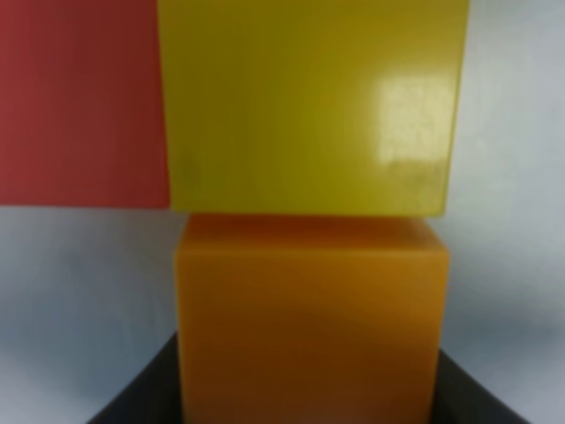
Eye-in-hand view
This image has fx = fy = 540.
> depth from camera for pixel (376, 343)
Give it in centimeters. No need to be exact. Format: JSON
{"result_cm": 8}
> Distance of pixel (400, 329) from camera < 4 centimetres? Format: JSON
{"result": false}
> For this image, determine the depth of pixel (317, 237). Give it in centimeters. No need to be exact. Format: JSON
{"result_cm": 8}
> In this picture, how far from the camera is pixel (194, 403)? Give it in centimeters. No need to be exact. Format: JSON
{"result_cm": 9}
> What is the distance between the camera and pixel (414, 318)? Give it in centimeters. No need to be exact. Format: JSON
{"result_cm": 8}
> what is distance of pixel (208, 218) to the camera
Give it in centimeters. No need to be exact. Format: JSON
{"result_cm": 9}
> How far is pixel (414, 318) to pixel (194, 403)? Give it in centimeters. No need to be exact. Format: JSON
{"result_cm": 4}
